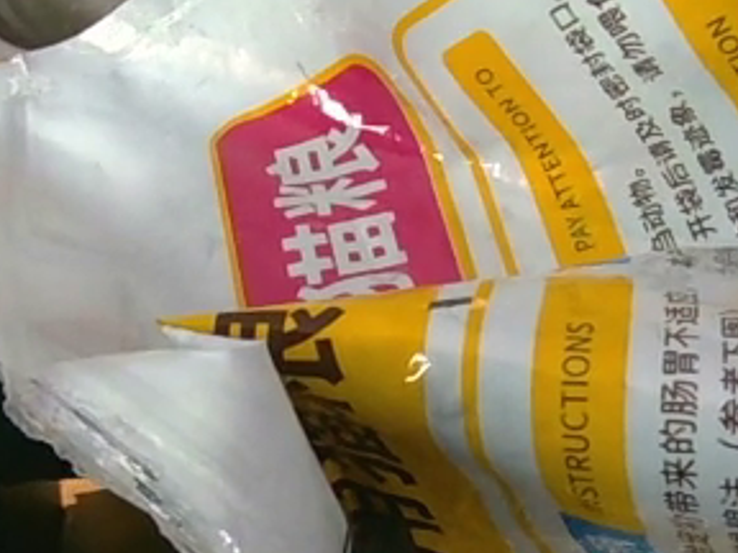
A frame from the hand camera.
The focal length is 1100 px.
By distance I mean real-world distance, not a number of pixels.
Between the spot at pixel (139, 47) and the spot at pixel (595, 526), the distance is 96 millimetres.
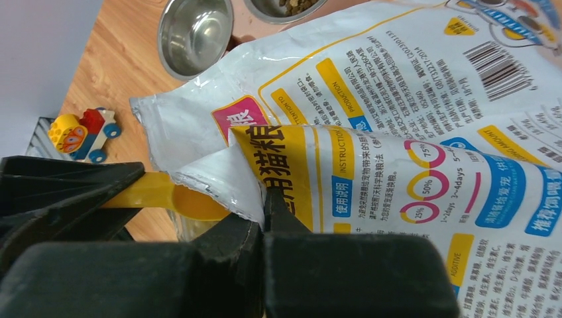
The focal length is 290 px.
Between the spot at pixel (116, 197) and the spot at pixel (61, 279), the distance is 196 millimetres.
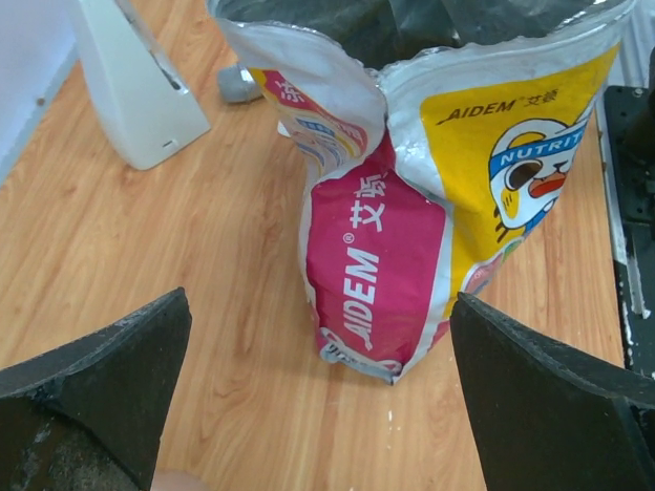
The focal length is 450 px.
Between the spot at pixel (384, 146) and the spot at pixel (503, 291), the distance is 293 millimetres.
